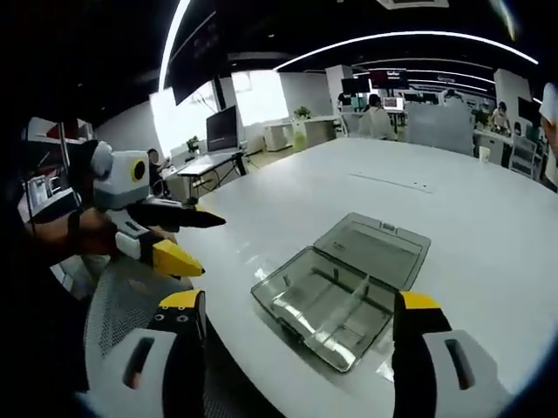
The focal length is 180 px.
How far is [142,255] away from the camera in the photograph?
0.396ft

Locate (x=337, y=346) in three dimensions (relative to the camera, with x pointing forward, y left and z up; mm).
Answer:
(177, -54, -164)

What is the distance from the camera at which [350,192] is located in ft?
1.656

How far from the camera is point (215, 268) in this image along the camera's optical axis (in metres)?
0.339

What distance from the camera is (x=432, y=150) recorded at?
752 millimetres

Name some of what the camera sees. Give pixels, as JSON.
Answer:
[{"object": "divider", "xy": [349, 300]}, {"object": "white worktop", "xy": [471, 218]}]

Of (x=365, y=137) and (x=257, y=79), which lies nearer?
(x=365, y=137)

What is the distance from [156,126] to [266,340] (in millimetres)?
4519

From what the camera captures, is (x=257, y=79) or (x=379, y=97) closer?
(x=379, y=97)

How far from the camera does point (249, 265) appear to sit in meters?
0.335

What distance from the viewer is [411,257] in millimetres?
237

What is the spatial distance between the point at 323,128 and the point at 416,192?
404.4cm

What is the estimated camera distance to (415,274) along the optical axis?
0.198 meters

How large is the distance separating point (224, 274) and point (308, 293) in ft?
0.548

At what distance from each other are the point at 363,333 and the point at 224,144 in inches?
38.59

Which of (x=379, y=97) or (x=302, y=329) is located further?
(x=379, y=97)

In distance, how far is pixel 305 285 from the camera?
0.273 metres

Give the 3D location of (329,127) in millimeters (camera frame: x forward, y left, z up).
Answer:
(4069, -849, 2064)
